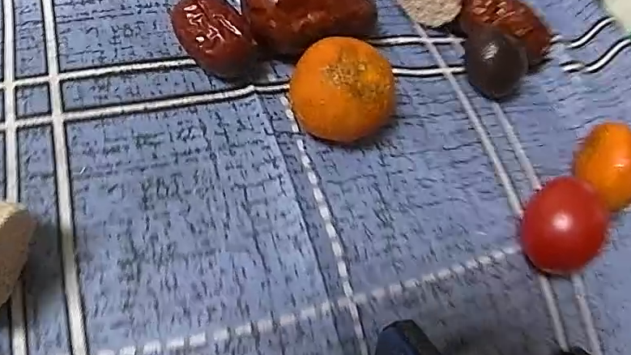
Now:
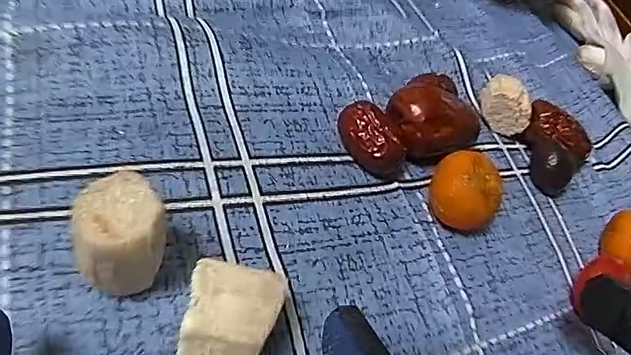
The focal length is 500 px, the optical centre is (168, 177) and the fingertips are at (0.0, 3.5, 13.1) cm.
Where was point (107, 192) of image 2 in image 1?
out of view
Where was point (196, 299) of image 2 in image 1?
out of view
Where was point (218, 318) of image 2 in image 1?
out of view
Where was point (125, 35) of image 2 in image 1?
out of view
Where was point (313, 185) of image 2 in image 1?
[133, 96]
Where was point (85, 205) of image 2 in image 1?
out of view
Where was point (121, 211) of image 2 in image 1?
out of view
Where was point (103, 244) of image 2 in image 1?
out of view
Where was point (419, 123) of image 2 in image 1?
[271, 9]
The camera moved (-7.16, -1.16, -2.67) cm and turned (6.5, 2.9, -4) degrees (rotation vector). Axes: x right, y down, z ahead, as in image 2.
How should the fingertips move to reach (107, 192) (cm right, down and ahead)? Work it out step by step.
Same point in image 1: out of view, so can't triangulate
Depth ≈ 13.3 cm
Right of the camera = (x - centre x) * depth / focal length = (107 - 168) * 13.3 / 500 = -1.6 cm
Down from the camera = (y - centre y) * depth / focal length = (192 - 177) * 13.3 / 500 = 0.4 cm
From the fingertips = (right, down, depth) - fingertips = (-1.6, 0.4, 13.3) - (0.0, 3.5, 13.1) = (-1.6, -3.1, 0.2) cm
Is that point where the fingertips would close? no
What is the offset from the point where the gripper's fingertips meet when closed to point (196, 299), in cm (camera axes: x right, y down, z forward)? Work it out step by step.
Same point in image 1: out of view, so can't triangulate
Depth ≈ 12.0 cm
Right of the camera = (x - centre x) * depth / focal length = (196 - 168) * 12.0 / 500 = 0.7 cm
Down from the camera = (y - centre y) * depth / focal length = (299 - 177) * 12.0 / 500 = 2.9 cm
From the fingertips = (right, down, depth) - fingertips = (0.7, 2.9, 12.0) - (0.0, 3.5, 13.1) = (0.7, -0.6, -1.1) cm
Is that point where the fingertips would close? yes
